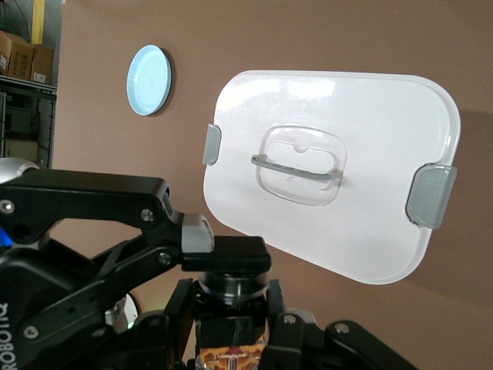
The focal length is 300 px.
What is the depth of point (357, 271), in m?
0.348
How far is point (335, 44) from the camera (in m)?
0.506
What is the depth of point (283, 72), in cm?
39.9
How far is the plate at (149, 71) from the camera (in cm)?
78.7
